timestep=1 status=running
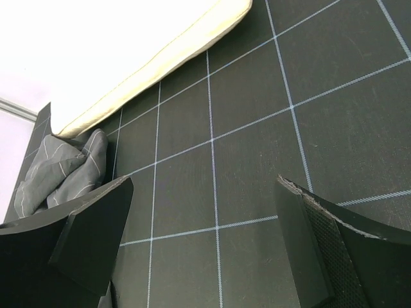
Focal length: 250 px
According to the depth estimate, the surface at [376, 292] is 2.5 inches from the camera.
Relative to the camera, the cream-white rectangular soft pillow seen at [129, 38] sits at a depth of 15.4 inches.
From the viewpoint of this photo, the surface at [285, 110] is 10.4 inches away.
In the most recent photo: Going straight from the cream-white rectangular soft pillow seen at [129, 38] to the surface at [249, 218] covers 12.9 inches.
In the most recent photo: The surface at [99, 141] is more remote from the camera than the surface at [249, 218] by 8.1 inches.
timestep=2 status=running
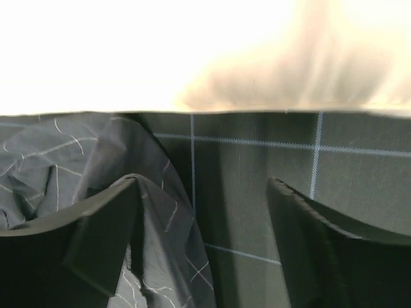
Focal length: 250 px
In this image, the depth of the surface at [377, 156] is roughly 6.8 inches.
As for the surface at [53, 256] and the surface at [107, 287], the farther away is the surface at [107, 287].
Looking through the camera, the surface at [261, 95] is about 7.4 inches away.
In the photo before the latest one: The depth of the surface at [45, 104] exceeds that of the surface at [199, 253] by 24.0 inches.
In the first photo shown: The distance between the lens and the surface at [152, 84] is 16.5 inches.
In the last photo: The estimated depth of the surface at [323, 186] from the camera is 7.6 inches.
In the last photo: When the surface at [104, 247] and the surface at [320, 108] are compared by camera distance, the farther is the surface at [320, 108].
